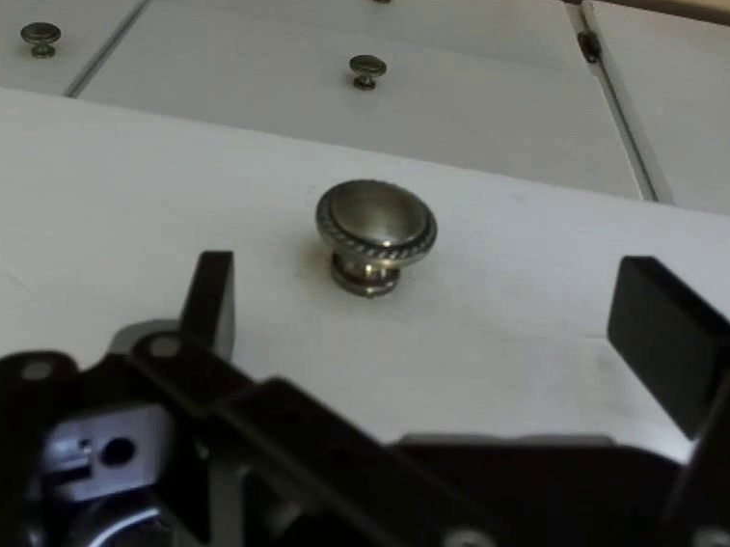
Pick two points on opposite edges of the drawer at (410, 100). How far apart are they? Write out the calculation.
Real size ≈ 40.3 cm
Edge pixels: (116, 50), (619, 136)
Size in pixels = √((619 - 116)² + (136 - 50)²) = 510 px
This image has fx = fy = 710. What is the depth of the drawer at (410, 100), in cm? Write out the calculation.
Distance from the camera = focal length × real size / size in pixels = 710 × 40.3 / 510 = 56.1 cm
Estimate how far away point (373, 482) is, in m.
0.077
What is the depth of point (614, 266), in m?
0.202
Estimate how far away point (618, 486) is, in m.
0.088
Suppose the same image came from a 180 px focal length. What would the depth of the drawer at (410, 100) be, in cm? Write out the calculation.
Distance from the camera = focal length × real size / size in pixels = 180 × 40.3 / 510 = 14.2 cm
